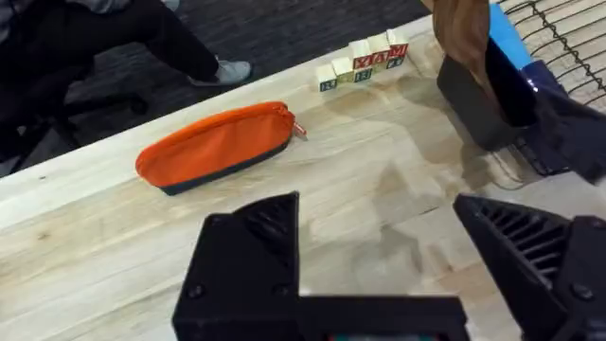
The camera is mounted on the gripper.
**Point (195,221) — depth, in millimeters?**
525 mm

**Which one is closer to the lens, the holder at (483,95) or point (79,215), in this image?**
the holder at (483,95)

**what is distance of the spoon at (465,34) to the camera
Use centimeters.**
39.6 cm

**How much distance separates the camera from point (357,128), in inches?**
22.1 in

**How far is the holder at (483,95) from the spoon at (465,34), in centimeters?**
8.2 cm

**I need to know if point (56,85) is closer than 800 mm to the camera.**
no

